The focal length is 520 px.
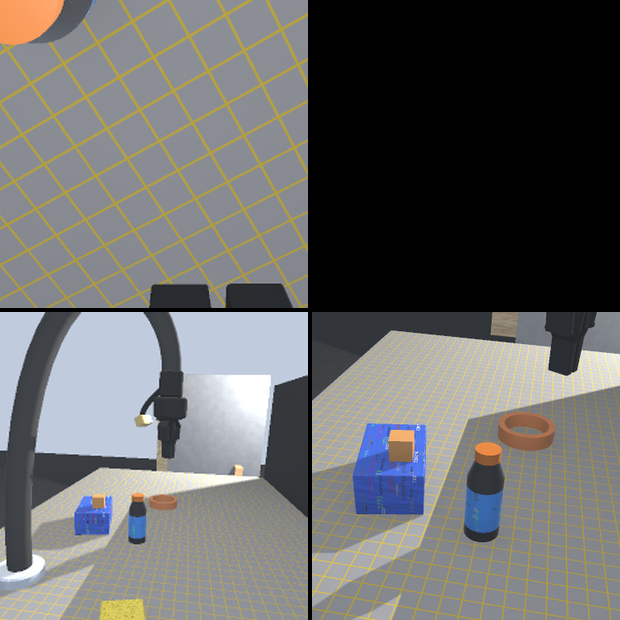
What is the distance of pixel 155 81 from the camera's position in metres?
0.288

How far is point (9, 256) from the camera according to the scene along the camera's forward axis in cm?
33.2

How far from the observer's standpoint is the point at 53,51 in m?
0.281

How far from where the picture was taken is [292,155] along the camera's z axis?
1.007 ft

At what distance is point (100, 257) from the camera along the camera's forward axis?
333 mm

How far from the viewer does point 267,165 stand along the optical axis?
30.9cm

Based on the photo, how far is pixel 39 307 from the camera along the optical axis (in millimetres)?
348

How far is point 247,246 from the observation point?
33.1 cm

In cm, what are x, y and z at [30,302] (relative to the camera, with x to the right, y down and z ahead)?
(-8.2, 9.9, 34.6)

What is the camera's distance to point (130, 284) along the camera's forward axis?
341mm
